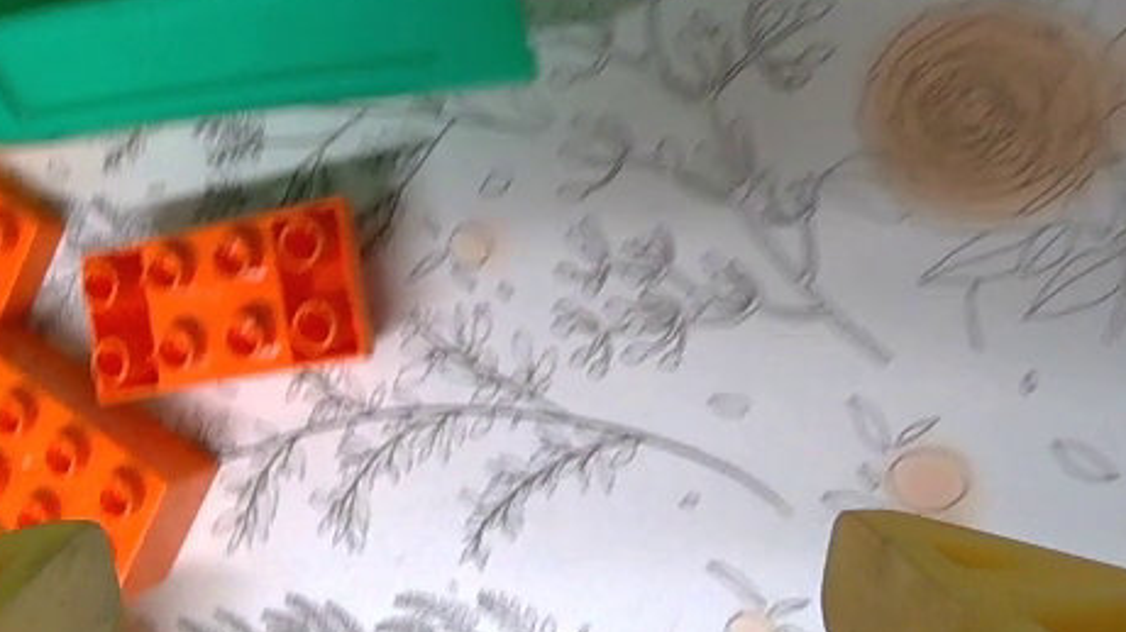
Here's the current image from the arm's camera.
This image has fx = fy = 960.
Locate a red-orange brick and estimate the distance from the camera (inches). (228, 303), 8in
